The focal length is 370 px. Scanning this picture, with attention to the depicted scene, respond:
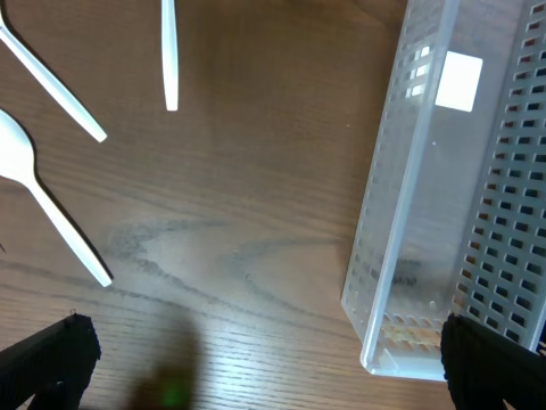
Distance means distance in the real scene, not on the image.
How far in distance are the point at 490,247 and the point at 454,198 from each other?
0.170ft

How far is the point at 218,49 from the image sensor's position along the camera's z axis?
28.8 cm

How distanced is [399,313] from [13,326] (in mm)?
336

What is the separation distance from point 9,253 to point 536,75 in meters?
0.446

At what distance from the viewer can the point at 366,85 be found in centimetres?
31.1

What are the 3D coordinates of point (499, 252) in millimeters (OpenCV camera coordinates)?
(185, 39, 304)

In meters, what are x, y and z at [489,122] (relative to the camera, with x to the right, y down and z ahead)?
(0.193, -0.074, 0.332)

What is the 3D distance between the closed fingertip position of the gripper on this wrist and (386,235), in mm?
180

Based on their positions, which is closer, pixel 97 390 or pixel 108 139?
pixel 108 139

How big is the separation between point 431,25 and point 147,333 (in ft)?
1.057

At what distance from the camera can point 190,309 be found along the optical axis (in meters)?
0.320

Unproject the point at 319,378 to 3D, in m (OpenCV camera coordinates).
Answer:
(0.044, 0.165, 0.350)

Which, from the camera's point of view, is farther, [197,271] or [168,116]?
[197,271]

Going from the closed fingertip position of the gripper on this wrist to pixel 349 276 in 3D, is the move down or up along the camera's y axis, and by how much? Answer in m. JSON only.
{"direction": "down", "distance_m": 0.029}

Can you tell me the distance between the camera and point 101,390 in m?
0.319

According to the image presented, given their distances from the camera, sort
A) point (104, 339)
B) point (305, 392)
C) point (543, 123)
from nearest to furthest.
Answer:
point (543, 123)
point (104, 339)
point (305, 392)

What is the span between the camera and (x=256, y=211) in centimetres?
31.4

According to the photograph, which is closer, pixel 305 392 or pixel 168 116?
pixel 168 116

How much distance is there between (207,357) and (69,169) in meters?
0.198

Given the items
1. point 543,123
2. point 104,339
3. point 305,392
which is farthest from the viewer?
point 305,392

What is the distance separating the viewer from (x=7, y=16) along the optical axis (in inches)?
10.31

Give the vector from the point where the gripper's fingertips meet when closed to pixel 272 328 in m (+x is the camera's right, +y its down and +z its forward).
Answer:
(0.003, 0.078, 0.240)

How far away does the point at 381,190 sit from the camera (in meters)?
0.285

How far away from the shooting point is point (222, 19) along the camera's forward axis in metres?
0.285

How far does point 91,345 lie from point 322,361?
29.2 cm

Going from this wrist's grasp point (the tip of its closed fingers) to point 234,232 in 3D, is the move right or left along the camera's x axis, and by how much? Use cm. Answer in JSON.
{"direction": "left", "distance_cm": 2.9}

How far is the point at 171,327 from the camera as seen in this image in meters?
0.320
